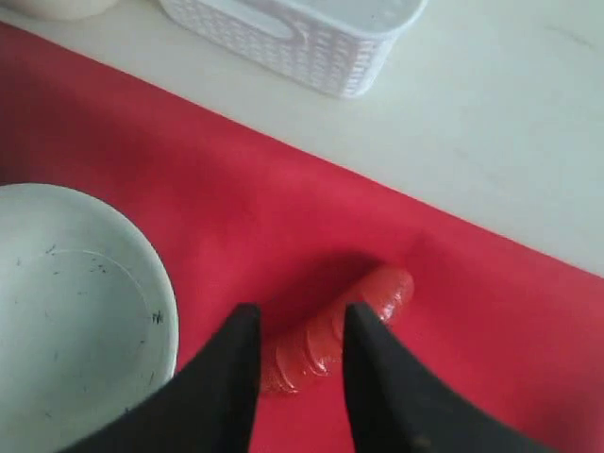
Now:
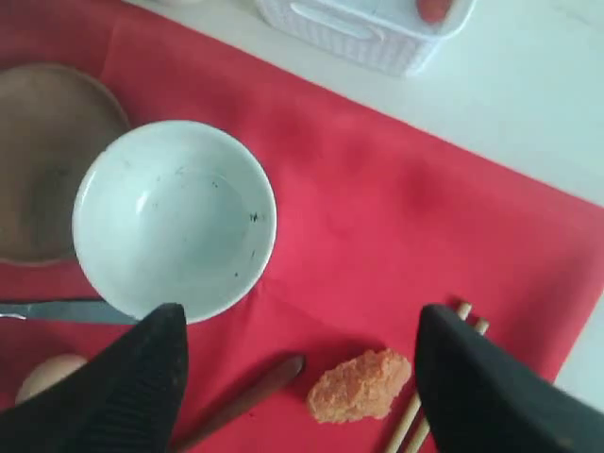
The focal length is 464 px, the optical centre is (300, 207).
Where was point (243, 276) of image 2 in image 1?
hidden
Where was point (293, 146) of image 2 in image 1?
[212, 211]
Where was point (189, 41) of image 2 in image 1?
[67, 71]
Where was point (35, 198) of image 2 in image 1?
out of view
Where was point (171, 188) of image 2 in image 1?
[36, 273]
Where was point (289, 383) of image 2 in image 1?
out of view
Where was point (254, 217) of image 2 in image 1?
[157, 317]
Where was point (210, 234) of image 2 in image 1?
[92, 339]
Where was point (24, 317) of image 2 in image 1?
out of view
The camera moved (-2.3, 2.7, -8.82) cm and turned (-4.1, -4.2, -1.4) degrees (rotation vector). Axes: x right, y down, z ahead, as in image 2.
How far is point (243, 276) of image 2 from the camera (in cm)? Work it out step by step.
In image 1: hidden, so can't triangulate
Estimated depth ≈ 30.1 cm
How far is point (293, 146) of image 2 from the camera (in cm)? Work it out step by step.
In image 1: (212, 211)
Lens distortion: small
Corrected for the turn = (212, 211) rotated by (4.1, 4.2, 1.4) degrees = (247, 176)
Shift in x = 247 − 293 = -46 px
Pixels from centre = 247 − 300 = -53 px
Depth = (focal length × move right − pixels from centre × move ahead) ÷ shift = (464 × (-2.3) − (-53) × (-8.82)) ÷ (-46) = (-1067.2 − 467.46) ÷ (-46) = -1534.66 ÷ (-46) = 33.4 cm
